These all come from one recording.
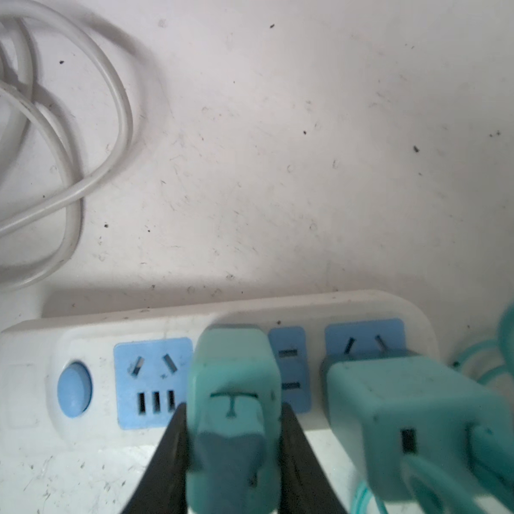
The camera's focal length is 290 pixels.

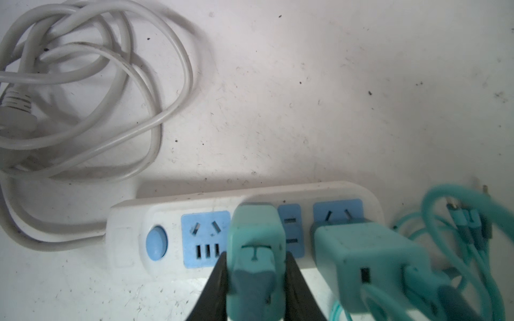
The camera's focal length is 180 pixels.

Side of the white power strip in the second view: left.
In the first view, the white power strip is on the left.
